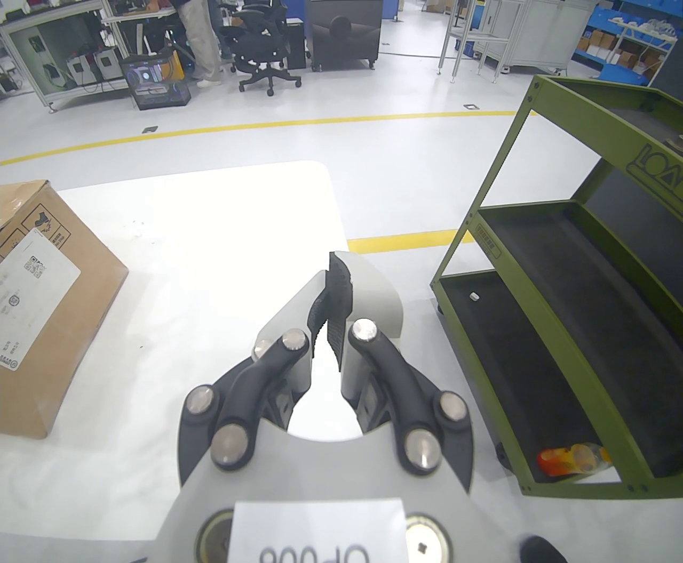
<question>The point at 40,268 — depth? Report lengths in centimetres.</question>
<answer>26.5 cm</answer>
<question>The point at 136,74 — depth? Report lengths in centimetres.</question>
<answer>212.4 cm</answer>
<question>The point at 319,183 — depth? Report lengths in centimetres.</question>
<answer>50.5 cm</answer>
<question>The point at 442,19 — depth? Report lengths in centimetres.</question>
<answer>465.1 cm</answer>
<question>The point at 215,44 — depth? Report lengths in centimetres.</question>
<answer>245.5 cm</answer>
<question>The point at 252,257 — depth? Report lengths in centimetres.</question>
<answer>40.0 cm</answer>
